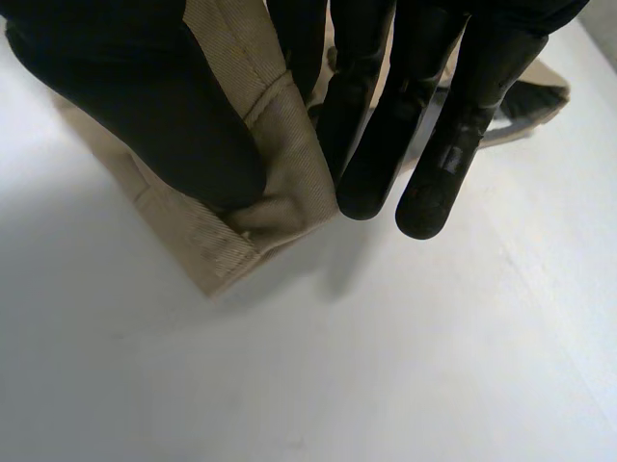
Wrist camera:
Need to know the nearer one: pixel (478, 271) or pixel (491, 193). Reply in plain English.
Pixel (478, 271) is in front.

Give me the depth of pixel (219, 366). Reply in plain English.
Maybe 11.7 centimetres.

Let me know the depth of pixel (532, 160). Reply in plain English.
The depth is 29.0 centimetres.

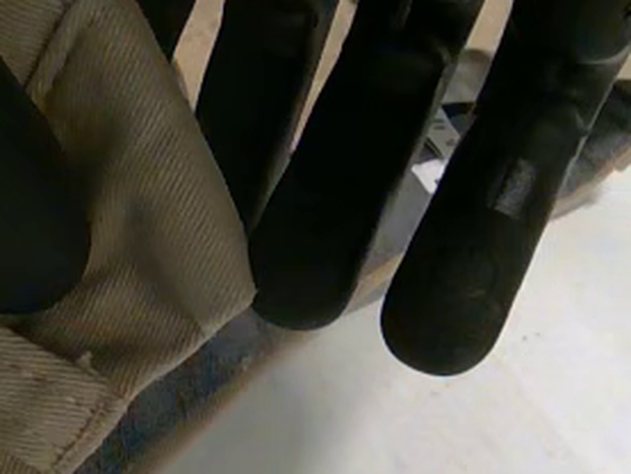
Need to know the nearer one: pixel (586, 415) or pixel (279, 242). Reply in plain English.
Pixel (279, 242) is in front.

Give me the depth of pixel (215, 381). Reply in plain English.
Maybe 16.8 centimetres.

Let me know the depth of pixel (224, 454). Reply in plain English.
The depth is 15.8 centimetres.

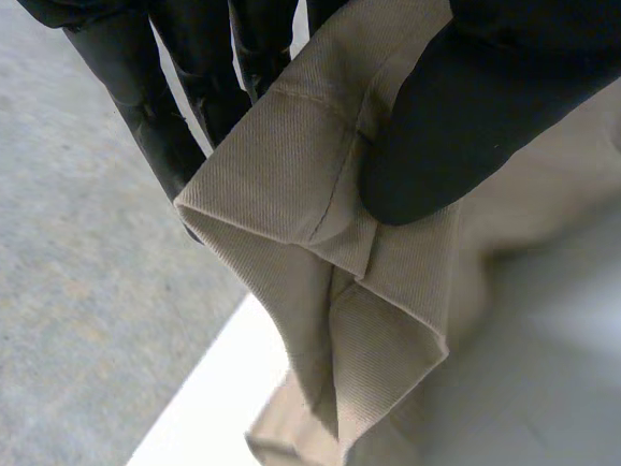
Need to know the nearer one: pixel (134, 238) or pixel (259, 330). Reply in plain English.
Pixel (259, 330) is in front.

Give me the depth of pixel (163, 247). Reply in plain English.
Maybe 60.3 centimetres.

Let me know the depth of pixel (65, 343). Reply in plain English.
The depth is 55.6 centimetres.

